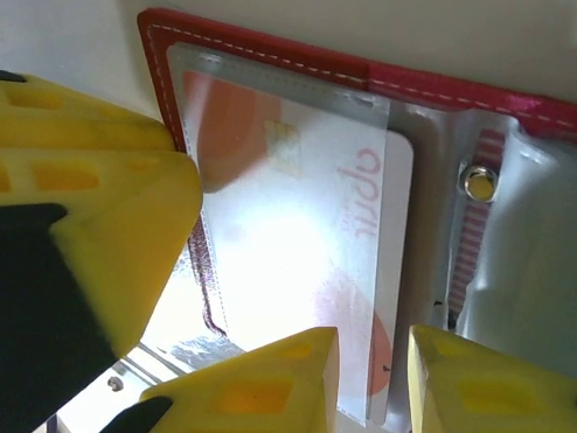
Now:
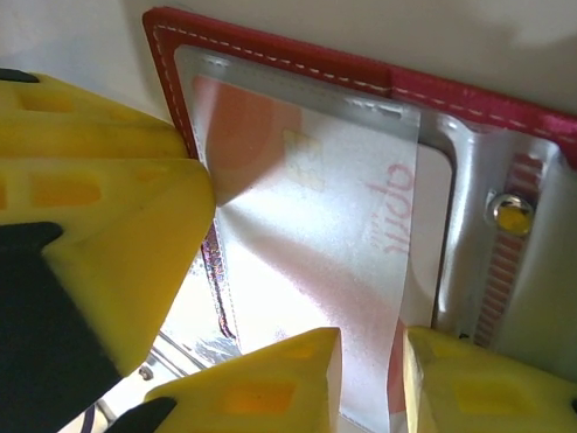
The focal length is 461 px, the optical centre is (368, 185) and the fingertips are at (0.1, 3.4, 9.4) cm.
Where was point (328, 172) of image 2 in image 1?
[306, 159]
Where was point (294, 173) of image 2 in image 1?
[275, 161]
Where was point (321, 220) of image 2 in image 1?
[300, 206]
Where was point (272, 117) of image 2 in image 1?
[254, 108]
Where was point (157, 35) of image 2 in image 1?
[150, 34]
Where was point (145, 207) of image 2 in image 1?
[140, 192]
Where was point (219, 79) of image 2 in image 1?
[208, 74]
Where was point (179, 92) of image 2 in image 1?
[170, 88]
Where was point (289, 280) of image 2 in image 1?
[274, 264]
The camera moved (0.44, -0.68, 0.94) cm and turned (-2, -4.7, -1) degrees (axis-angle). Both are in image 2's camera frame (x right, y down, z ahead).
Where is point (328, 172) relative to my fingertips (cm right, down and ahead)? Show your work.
In image 1: (306, 159)
Lens distortion: small
Corrected for the turn = (306, 159) rotated by (2, 4.7, 1) degrees = (345, 142)
Disparity in y = 142 − 172 = -30 px
Pixels from centre = 142 − 185 = -43 px
Depth = (focal length × move down − pixels from centre × move ahead) / disparity = (461 × (-0.68) − (-43) × 0.94) / (-30) = (-313.48 − (-40.42)) / (-30) = -273.06 / (-30) = 9.1 cm
Right of the camera = (x − centre x) × depth / focal length = (328 − 368) × 9.1 / 461 = -0.8 cm
Down from the camera = (y − centre y) × depth / focal length = (172 − 185) × 9.1 / 461 = -0.3 cm
Offset = (right, down, depth) − fingertips = (-0.8, -0.3, 9.1) − (0.1, 3.4, 9.4) = (-0.9, -3.7, -0.3) cm
Between the fingers? no
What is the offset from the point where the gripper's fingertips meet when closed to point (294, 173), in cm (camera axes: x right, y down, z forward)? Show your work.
In image 1: (275, 161)
Lens distortion: small
Corrected for the turn = (275, 161) rotated by (2, 4.7, 1) degrees = (314, 144)
Disparity in y = 144 − 173 = -29 px
Pixels from centre = 144 − 185 = -41 px
Depth = (focal length × move down − pixels from centre × move ahead) / disparity = (461 × (-0.68) − (-41) × 0.94) / (-29) = (-313.48 − (-38.54)) / (-29) = -274.94 / (-29) = 9.5 cm
Right of the camera = (x − centre x) × depth / focal length = (294 − 368) × 9.5 / 461 = -1.5 cm
Down from the camera = (y − centre y) × depth / focal length = (173 − 185) × 9.5 / 461 = -0.2 cm
Offset = (right, down, depth) − fingertips = (-1.5, -0.2, 9.5) − (0.1, 3.4, 9.4) = (-1.6, -3.6, 0.1) cm
Between the fingers? no
